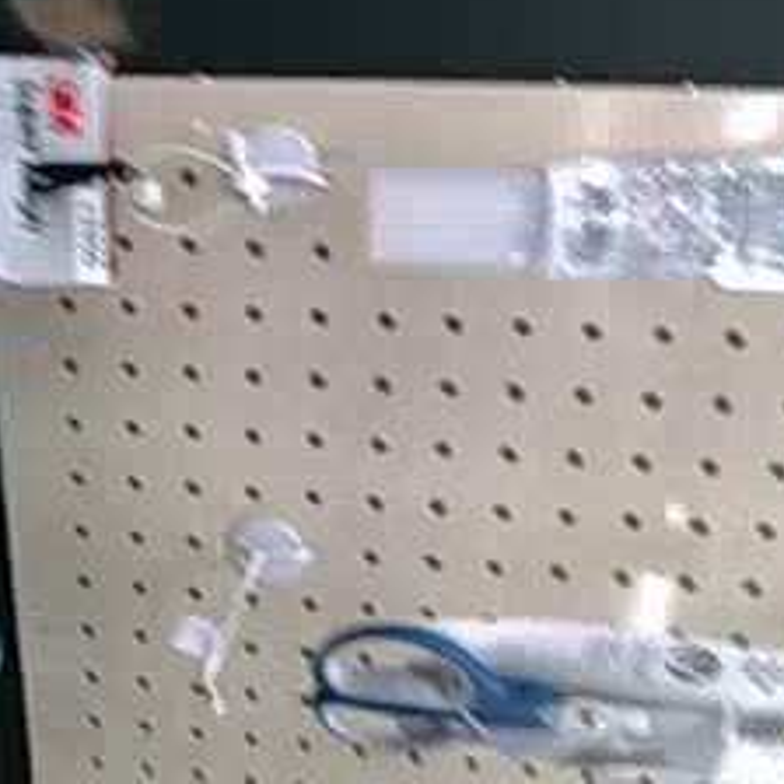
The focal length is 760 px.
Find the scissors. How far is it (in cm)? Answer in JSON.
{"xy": [414, 705], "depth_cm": 27.5}
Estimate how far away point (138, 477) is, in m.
0.368
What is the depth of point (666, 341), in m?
0.320
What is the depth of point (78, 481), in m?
0.374
